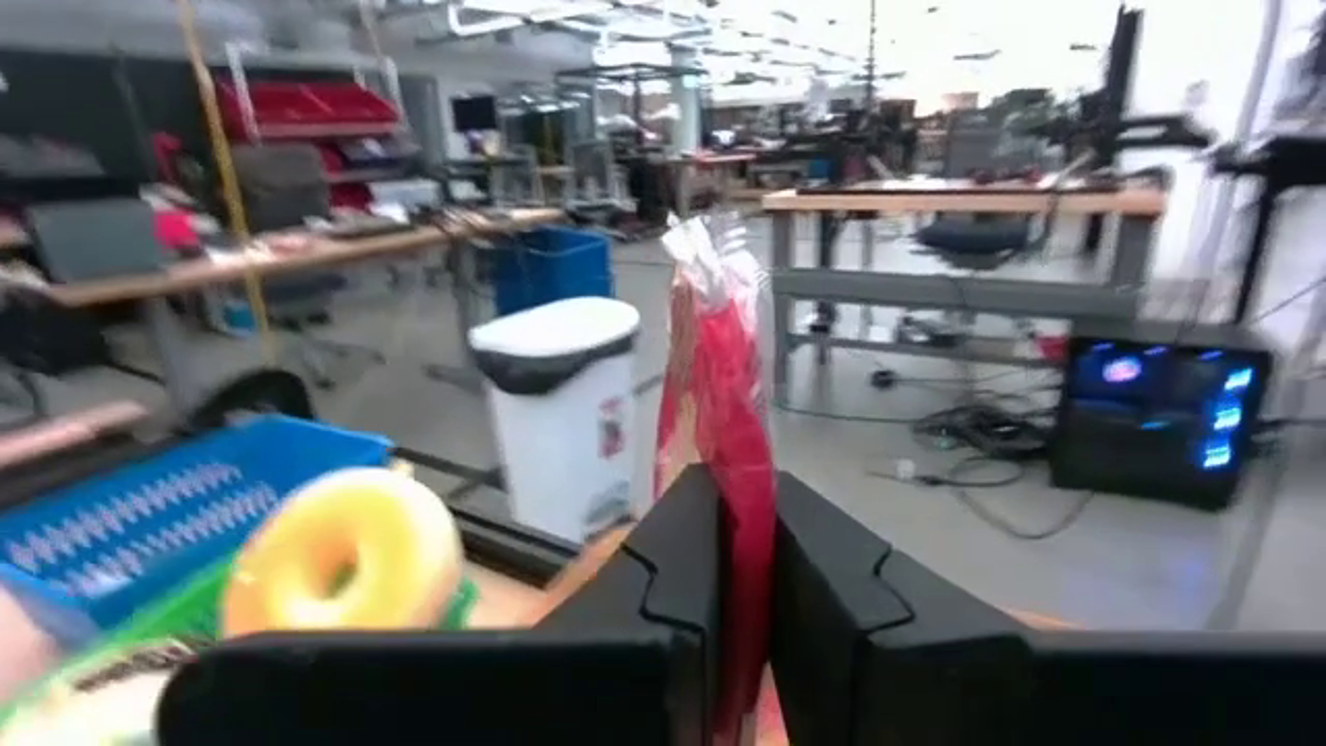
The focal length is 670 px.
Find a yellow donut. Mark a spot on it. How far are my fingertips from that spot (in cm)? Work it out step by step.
Where the fingertips would meet: at (731, 492), depth ~ 10.9 cm
Yellow donut: at (347, 566), depth ~ 23.7 cm
Ahead = object depth - fingertip depth = 23.7 - 10.9 = 12.8 cm
Right of the fingertips ~ -12.4 cm
Down from the fingertips ~ 4.9 cm
Distance = sqrt(ahead**2 + right**2 + down**2) = sqrt(12.8**2 + (-12.4)**2 + 4.9**2) = 18.5 cm
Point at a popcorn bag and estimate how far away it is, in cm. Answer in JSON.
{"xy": [715, 434], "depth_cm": 9.1}
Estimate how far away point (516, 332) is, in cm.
167.0
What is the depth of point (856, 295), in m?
2.486
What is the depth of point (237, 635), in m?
0.231
